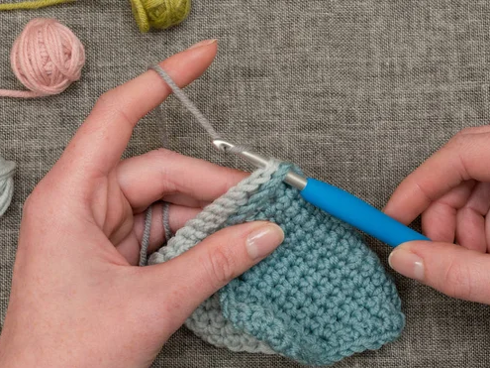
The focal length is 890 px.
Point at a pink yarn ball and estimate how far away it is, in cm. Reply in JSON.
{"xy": [47, 58], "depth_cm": 41.5}
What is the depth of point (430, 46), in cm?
44.2
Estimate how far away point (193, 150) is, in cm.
44.0
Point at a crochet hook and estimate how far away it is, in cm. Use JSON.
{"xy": [338, 202], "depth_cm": 39.3}
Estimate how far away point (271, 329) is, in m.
0.395
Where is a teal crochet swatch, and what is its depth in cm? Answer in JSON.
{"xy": [294, 280], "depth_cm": 40.3}
